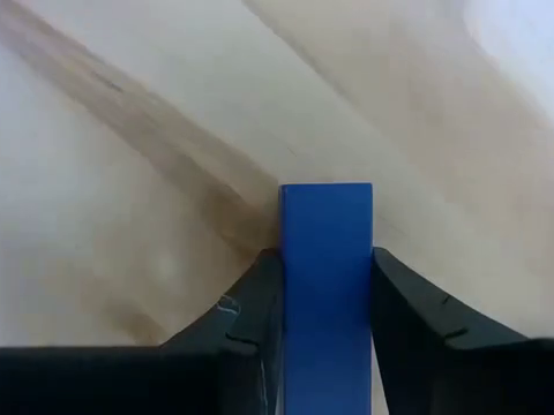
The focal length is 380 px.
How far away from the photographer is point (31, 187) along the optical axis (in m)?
0.118

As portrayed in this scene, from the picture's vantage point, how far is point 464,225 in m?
0.128

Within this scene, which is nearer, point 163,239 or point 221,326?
point 221,326

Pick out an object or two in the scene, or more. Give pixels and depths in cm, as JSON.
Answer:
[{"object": "blue block", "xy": [326, 271], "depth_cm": 9.6}]

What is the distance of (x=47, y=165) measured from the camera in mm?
118

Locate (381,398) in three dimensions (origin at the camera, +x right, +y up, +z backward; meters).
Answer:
(0.035, -0.063, -0.123)

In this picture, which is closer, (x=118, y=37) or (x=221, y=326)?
(x=221, y=326)

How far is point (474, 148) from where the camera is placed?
5.03 inches

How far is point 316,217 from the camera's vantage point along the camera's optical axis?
96mm

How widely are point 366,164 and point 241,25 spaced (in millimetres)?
61

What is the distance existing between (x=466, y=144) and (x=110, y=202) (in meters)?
0.120

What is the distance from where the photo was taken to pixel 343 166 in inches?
4.90

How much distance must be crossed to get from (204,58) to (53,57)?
0.150 ft

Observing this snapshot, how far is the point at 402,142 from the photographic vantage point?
126mm

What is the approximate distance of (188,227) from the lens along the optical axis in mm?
121

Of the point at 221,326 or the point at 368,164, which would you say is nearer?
the point at 221,326

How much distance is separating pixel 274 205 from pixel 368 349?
0.052 m

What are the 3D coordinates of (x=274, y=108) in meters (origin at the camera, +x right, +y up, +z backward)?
(-0.001, 0.032, -0.123)
